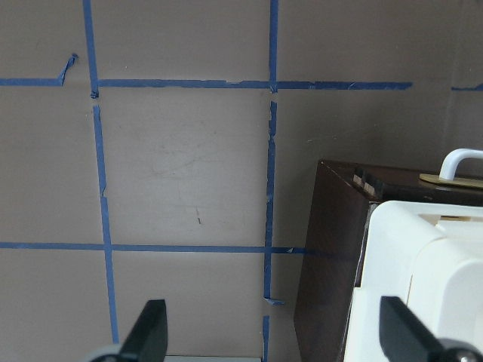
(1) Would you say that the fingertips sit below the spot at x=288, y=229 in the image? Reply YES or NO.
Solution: YES.
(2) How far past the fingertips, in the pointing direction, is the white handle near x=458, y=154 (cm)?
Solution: 19 centimeters.
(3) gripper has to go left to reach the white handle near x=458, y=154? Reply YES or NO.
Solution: NO.
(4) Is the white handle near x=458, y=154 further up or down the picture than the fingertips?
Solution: Up.
